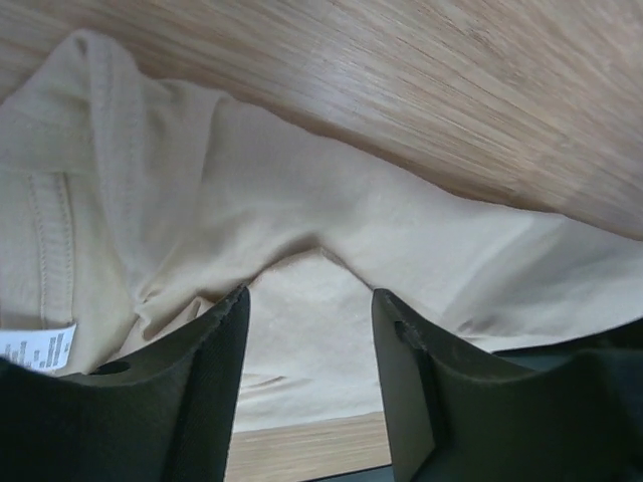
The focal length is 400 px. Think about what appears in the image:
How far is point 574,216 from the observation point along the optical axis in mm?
248

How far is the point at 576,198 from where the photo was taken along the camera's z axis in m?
0.235

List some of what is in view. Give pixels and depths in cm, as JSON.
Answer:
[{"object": "tan t-shirt", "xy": [301, 201], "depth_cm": 15.0}, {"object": "white tag", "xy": [38, 346], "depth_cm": 16.2}]

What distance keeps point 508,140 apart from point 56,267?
19.9cm

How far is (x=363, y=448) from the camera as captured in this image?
1.380 ft

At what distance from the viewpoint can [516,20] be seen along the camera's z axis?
0.144 meters

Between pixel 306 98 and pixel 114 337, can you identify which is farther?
pixel 114 337

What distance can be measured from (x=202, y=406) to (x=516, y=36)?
0.164 meters

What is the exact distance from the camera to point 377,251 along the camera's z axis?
184 mm

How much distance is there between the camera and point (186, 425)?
71 millimetres

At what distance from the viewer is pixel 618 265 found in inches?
11.73

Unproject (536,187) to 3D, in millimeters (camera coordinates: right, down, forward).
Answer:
(117, -31, 215)

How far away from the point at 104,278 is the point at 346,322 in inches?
4.71

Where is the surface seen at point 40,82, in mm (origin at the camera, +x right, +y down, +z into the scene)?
(-71, -40, 98)

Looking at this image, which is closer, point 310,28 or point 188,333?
point 188,333

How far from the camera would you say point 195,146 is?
0.118 meters

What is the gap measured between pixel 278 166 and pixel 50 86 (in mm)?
67

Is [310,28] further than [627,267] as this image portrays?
No
